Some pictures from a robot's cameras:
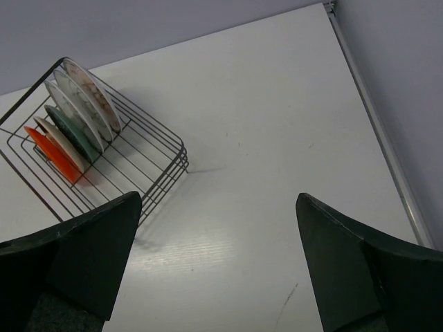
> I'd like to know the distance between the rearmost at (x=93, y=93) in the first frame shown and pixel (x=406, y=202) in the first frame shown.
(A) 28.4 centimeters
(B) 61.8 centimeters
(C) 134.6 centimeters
B
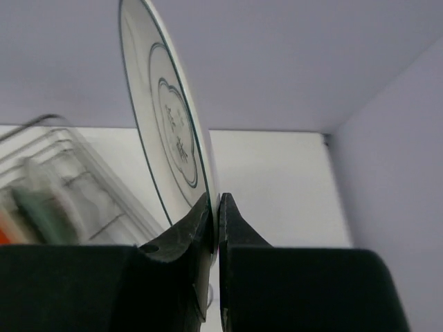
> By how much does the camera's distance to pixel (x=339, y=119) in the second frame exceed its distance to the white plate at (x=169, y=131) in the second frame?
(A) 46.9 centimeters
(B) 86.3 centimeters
A
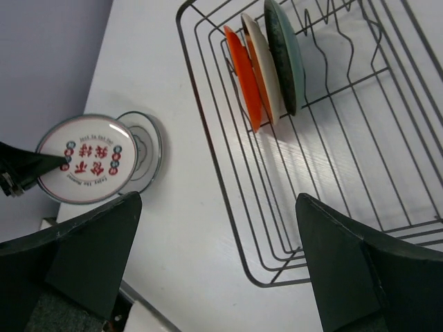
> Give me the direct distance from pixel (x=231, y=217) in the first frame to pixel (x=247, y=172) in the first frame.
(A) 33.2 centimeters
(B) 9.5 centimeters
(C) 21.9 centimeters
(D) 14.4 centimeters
B
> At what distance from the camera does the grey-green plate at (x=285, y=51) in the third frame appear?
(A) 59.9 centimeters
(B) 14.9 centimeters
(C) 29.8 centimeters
C
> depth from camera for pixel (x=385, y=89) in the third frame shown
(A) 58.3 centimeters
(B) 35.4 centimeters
B
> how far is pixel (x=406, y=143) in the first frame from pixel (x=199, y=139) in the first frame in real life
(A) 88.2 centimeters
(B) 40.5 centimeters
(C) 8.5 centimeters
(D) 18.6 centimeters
B
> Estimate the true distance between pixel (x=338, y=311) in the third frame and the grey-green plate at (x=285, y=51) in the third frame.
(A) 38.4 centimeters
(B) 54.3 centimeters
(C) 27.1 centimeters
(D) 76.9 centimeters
C
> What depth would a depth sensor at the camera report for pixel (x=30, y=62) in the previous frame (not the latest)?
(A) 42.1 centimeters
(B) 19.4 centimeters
A
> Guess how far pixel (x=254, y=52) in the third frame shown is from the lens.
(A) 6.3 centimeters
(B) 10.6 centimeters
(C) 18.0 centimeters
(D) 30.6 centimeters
D
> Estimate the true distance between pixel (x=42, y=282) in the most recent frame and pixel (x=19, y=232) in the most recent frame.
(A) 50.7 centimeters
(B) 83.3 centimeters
B
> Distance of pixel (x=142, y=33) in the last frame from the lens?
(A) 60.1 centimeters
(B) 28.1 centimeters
A
